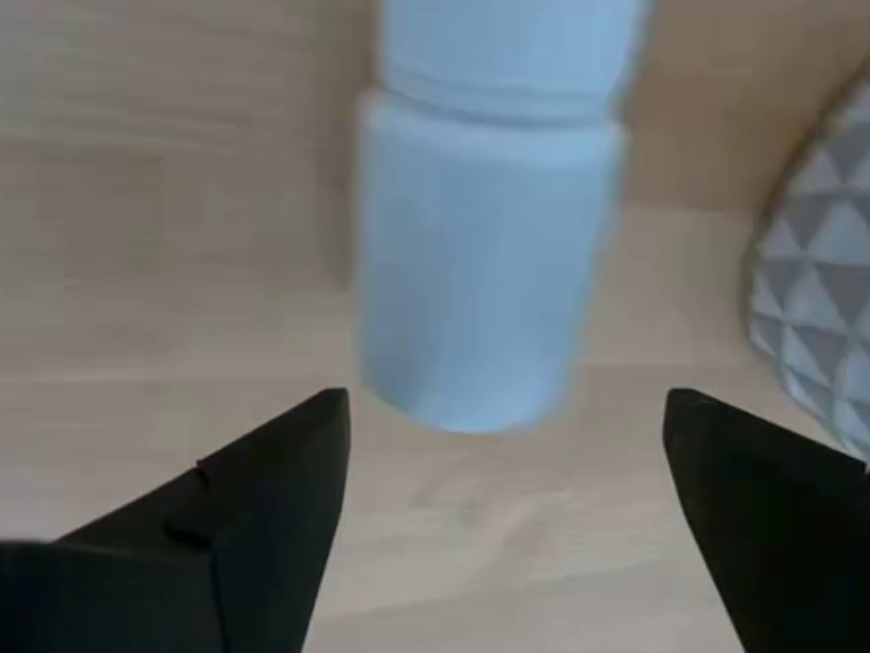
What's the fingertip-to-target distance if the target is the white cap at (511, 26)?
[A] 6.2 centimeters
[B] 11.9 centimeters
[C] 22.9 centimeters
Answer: [A] 6.2 centimeters
